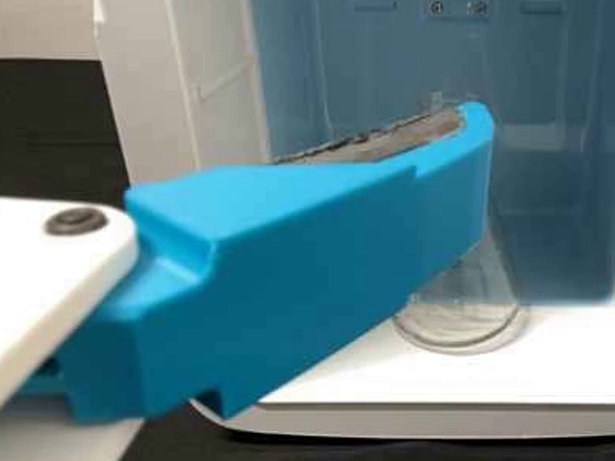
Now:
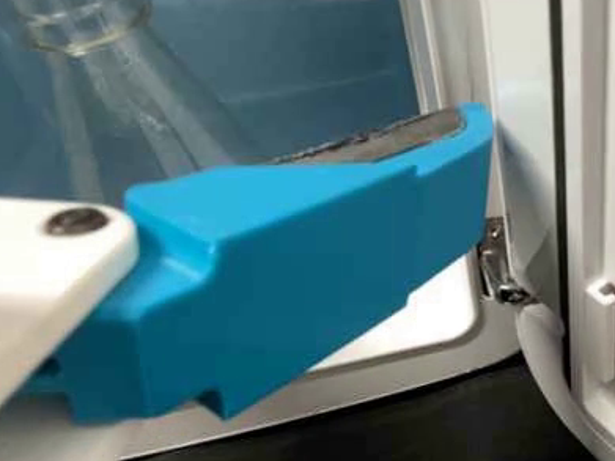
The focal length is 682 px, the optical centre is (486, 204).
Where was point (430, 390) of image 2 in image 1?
[600, 441]
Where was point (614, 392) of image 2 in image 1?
out of view
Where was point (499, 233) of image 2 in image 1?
out of view
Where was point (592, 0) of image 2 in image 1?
out of view
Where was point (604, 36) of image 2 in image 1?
out of view
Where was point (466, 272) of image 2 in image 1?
out of view
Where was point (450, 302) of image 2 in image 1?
out of view
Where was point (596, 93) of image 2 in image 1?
out of view
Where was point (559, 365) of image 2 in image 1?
out of view
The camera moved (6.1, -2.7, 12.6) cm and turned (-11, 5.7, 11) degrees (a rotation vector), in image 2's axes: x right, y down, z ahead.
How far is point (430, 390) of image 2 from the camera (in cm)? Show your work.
Match in image 1: (600, 441)
Lens distortion: small
Corrected for the turn = (600, 441) rotated by (11, -5.7, -11) degrees = (556, 282)
Parallax in x = 556 - 430 = 126 px
Pixels from centre = 556 - 486 = 70 px
Depth = (focal length · move right - pixels from centre · move ahead) / parallax = (682 · 6.1 - 70 · 12.6) / 126 = (4160.2 - 882) / 126 = 3278.2 / 126 = 26.0 cm
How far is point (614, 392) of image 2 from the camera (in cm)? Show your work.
Match in image 1: out of view, so can't triangulate
Estimated depth ≈ 20.1 cm
